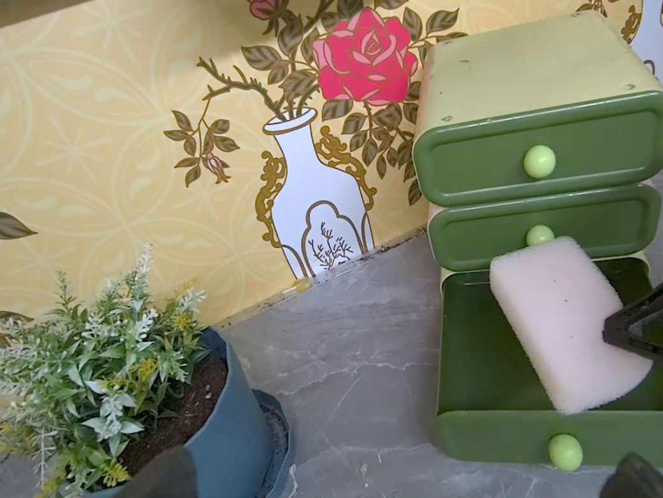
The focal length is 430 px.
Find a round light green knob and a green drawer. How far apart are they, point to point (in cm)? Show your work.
Round light green knob: pixel (540, 157), depth ≈ 32.6 cm
Green drawer: pixel (608, 218), depth ≈ 35.5 cm
Gap across the image ≈ 7.9 cm
Depth gap = 35.5 - 32.6 = 2.9 cm
Straight-line distance = √(gap across the image² + depth gap²) = √(7.9² + 2.9²) = 8.4 cm
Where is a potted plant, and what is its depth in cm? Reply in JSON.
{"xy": [116, 379], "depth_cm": 28.0}
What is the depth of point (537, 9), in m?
0.571
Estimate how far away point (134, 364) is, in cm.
29.2
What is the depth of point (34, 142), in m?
0.425
